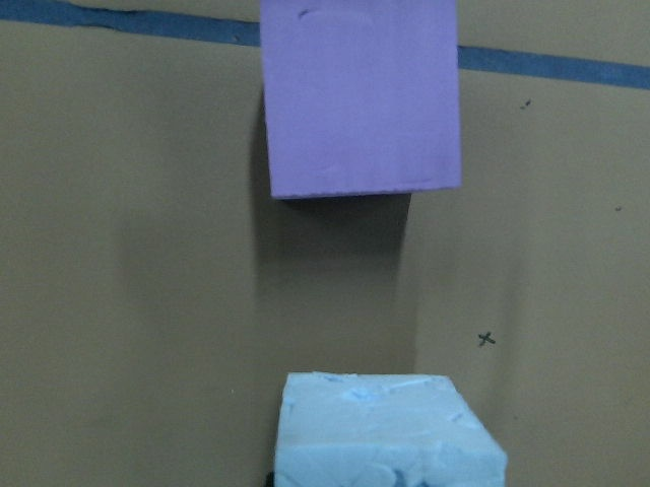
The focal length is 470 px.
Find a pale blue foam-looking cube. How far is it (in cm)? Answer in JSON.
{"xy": [352, 430], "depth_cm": 13.5}
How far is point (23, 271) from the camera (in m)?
0.196
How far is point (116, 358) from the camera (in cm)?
20.2
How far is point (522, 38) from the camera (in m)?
0.206
